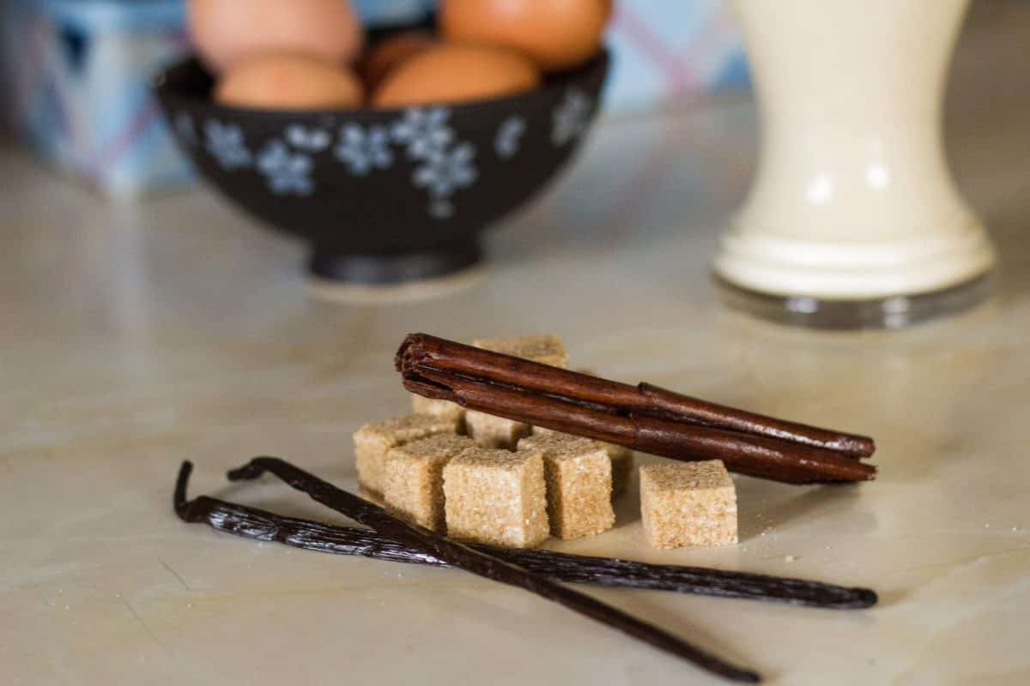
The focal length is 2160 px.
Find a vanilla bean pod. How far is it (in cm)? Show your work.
Location: (530, 561)
Endpoints: (179, 514), (875, 602)
Apparent size = √((875 − 179)² + (602 − 514)²) = 702 px
True size ≈ 14.2 cm
Distance from the camera = focal length × true size ÷ apparent size = 2160 × 14.2 ÷ 702 = 43.7 cm
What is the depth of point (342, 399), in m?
0.552
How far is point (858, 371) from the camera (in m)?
0.544
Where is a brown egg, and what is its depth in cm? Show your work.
Location: (457, 76)
Endpoints: (376, 91), (535, 66)
Apparent size = √((535 − 376)² + (91 − 66)²) = 161 px
True size ≈ 4.5 cm
Distance from the camera = focal length × true size ÷ apparent size = 2160 × 4.5 ÷ 161 = 60.4 cm
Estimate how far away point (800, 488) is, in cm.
47.7
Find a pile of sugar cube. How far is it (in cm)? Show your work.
Location: (530, 474)
Endpoints: (354, 447), (735, 508)
Apparent size = √((735 − 354)² + (508 − 447)²) = 386 px
True size ≈ 8.1 cm
Distance from the camera = focal length × true size ÷ apparent size = 2160 × 8.1 ÷ 386 = 45.3 cm
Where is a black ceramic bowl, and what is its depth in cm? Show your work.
Location: (384, 169)
Endpoints: (199, 169), (566, 159)
Apparent size = √((566 − 199)² + (169 − 159)²) = 367 px
True size ≈ 10.3 cm
Distance from the camera = focal length × true size ÷ apparent size = 2160 × 10.3 ÷ 367 = 60.6 cm
